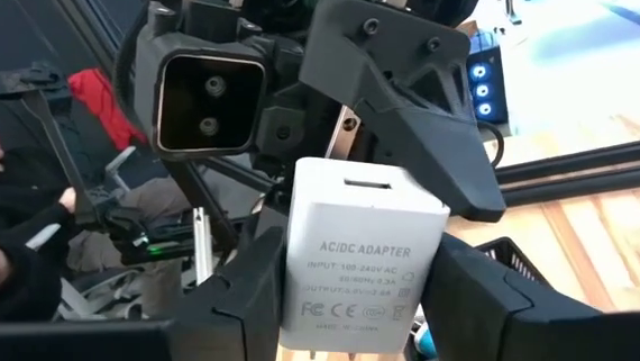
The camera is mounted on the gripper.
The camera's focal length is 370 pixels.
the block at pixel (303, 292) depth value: 9.1 centimeters
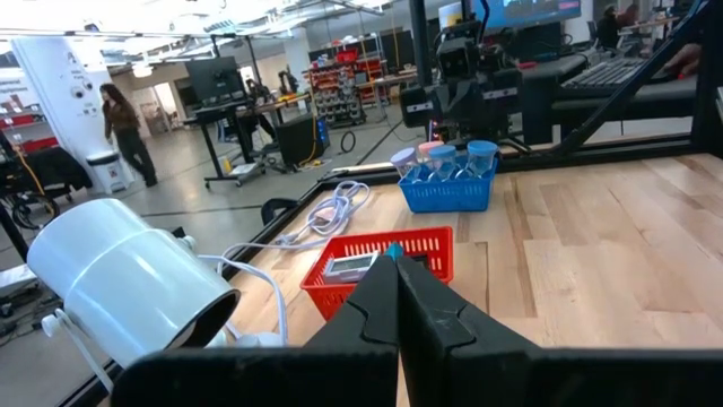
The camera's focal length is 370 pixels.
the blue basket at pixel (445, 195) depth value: 59.2 centimeters
